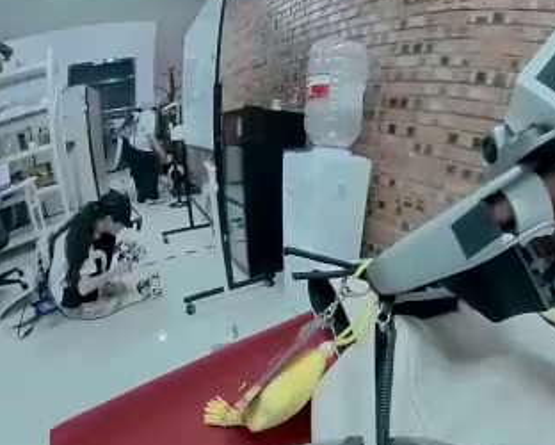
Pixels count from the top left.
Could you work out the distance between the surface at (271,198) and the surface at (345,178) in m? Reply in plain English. About 0.64 meters apart.
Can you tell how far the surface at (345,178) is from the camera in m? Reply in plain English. Estimated at 1.13 meters.
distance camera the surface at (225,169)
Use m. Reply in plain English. Depth: 1.92 meters.
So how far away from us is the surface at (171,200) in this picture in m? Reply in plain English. Depth: 4.03 meters.
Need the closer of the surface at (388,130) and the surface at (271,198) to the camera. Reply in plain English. Should be the surface at (388,130).
